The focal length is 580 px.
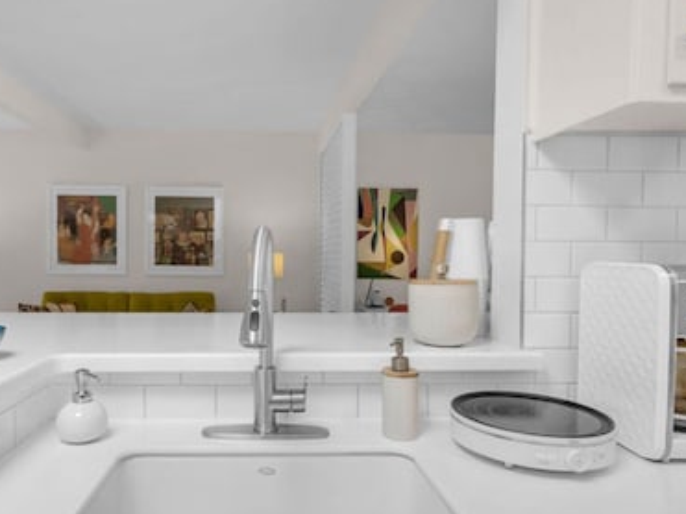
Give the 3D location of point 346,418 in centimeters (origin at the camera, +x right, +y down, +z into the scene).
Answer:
(0, 32, 114)

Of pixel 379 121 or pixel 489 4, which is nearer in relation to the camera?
pixel 489 4

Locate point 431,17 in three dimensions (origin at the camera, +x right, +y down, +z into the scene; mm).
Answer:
(385, -1081, 2697)

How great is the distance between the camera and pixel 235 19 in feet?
9.76

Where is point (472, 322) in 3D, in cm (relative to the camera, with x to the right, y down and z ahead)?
(25, 13, 119)

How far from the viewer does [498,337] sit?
1315 millimetres

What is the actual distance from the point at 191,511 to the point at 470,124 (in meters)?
4.66

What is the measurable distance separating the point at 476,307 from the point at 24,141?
5380mm

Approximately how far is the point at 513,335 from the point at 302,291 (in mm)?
4388

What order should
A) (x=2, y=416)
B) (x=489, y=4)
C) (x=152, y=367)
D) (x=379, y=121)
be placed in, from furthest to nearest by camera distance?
(x=379, y=121), (x=489, y=4), (x=152, y=367), (x=2, y=416)

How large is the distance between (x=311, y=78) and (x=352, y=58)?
47cm

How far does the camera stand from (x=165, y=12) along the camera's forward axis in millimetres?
2845

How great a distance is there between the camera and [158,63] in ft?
11.8

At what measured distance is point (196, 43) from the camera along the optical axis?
3.28 meters

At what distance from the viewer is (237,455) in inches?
38.1

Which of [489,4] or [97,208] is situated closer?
[489,4]

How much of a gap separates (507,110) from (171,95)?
11.6 feet

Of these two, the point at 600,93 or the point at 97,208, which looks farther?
the point at 97,208

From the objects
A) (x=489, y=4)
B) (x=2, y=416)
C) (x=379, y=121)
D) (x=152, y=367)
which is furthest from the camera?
(x=379, y=121)

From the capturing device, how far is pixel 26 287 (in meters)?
5.20

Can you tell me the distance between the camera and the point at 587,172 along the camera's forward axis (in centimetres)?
125

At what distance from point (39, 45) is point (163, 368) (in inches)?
119

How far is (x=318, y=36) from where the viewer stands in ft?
10.6
